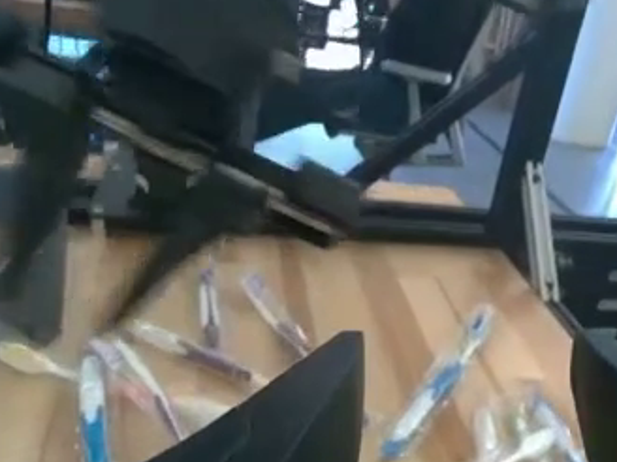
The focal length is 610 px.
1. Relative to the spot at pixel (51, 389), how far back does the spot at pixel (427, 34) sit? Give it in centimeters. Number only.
163.8
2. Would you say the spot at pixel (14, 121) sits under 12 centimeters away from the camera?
no
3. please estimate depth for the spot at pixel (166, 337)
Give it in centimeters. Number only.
45.6
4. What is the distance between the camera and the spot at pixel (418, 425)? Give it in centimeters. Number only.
39.6
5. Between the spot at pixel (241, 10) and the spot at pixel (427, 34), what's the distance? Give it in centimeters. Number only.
196.1
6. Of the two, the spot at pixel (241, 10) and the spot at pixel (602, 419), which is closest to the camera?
spot at pixel (602, 419)
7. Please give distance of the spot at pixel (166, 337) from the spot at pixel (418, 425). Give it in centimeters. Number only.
18.9
